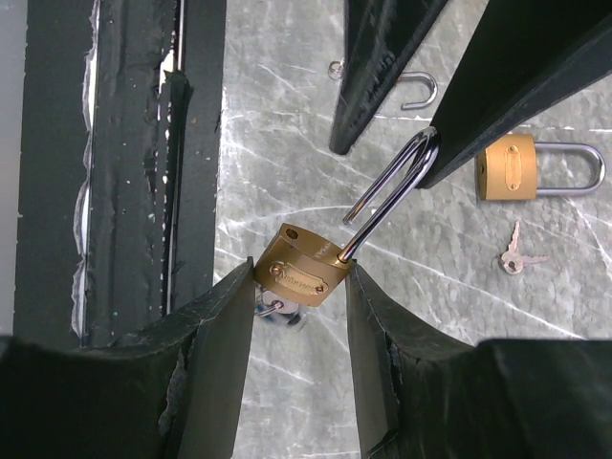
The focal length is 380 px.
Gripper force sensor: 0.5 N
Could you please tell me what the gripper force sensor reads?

0.5 N

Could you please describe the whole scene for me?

Black gripper fingers are holding a brass padlock with an open shackle above a grey, marble-patterned surface. Another padlock and some small keys lie on the surface to the right, and a metal hook-shaped piece is near the top. A dark strip with a long thin rod runs along the left side.

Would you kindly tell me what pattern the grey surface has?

A marble-like pattern with pale veins.

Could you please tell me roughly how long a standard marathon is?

About 42.2 kilometres.

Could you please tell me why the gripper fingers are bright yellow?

They aren't yellow; they're black.

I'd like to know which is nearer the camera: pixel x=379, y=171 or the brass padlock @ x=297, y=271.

Between pixel x=379, y=171 and the brass padlock @ x=297, y=271, the lens is nearest to the brass padlock @ x=297, y=271.

